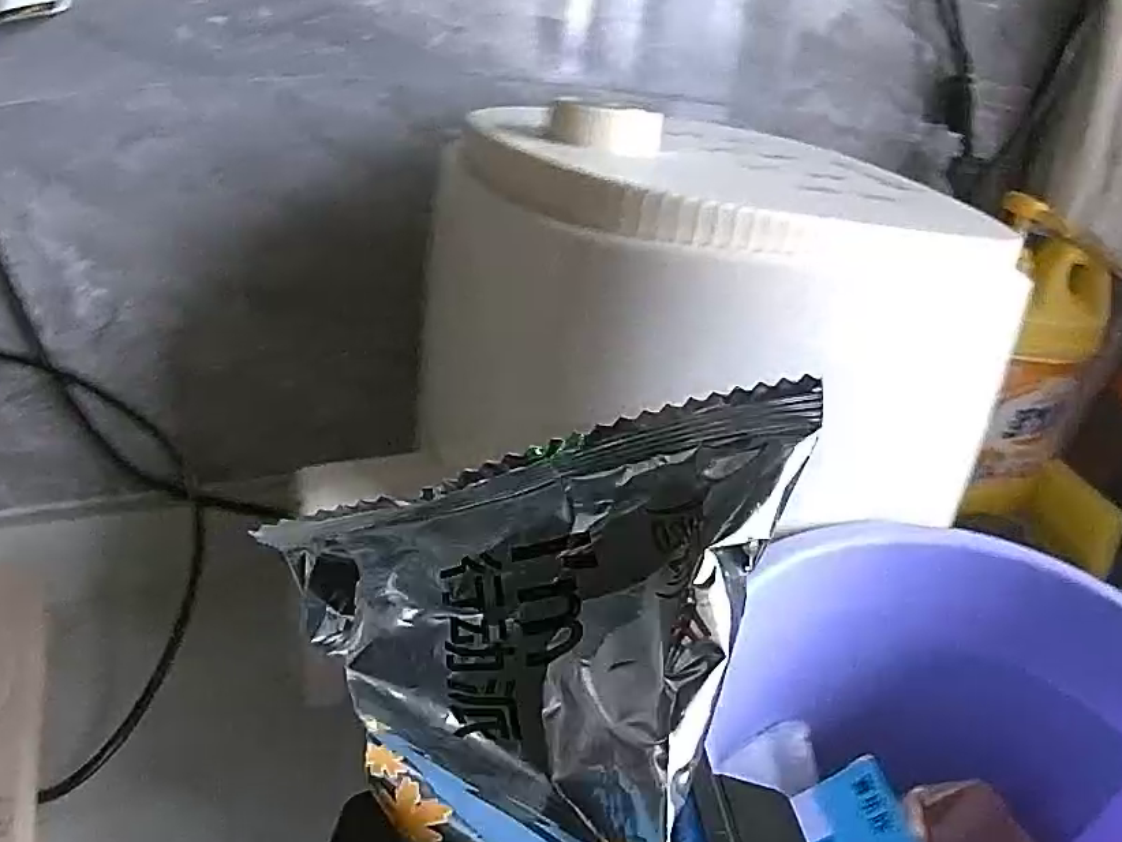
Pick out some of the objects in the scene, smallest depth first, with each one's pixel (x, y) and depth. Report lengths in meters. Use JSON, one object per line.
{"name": "white kitchen appliance", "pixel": [588, 265], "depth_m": 0.212}
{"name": "yellow detergent bottle", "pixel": [1065, 324], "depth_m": 0.503}

